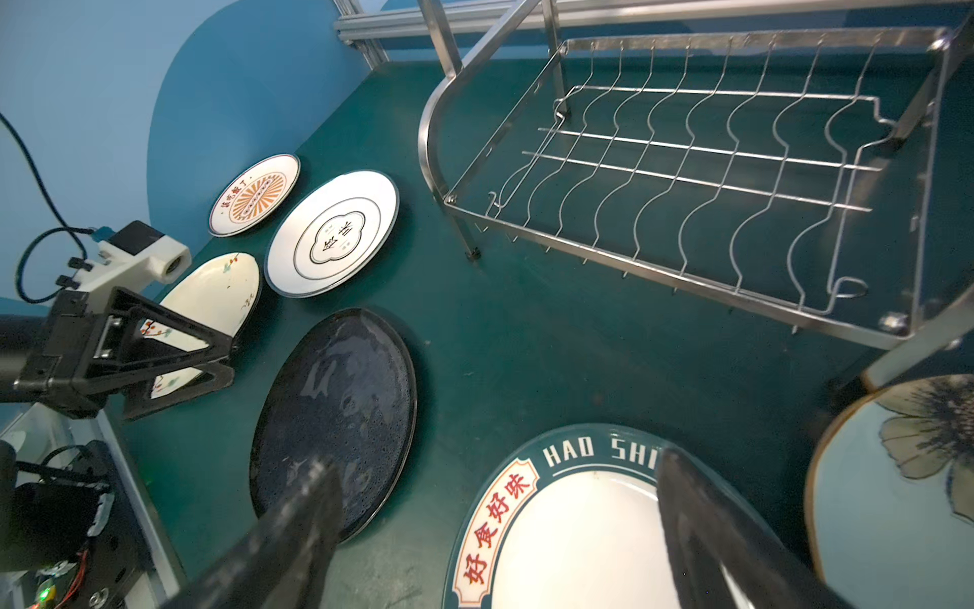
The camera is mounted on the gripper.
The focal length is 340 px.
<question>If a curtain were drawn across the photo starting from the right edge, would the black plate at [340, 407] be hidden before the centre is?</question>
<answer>no</answer>
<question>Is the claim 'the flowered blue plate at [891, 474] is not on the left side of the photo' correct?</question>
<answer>yes</answer>
